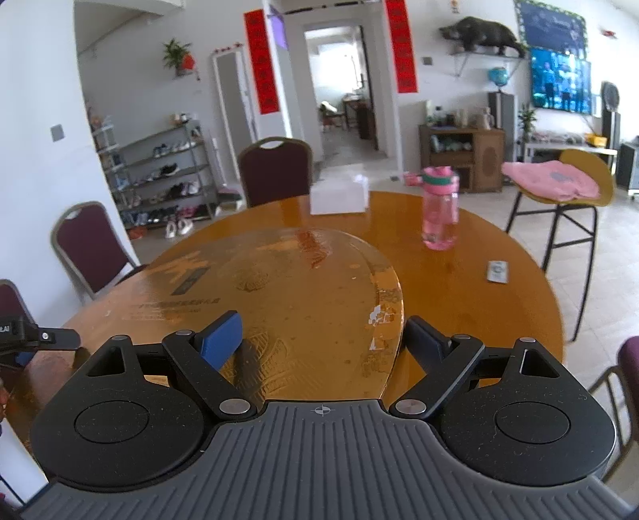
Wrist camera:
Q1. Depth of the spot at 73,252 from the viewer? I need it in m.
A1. 1.116 m from the camera.

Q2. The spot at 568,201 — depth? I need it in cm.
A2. I'd say 78.7 cm.

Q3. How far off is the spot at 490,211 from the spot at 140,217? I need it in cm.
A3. Around 385.1 cm.

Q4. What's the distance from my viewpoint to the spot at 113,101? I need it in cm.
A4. Depth: 250.5 cm.

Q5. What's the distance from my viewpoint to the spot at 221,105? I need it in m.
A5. I'd say 2.670 m.

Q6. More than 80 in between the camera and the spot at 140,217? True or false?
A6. true

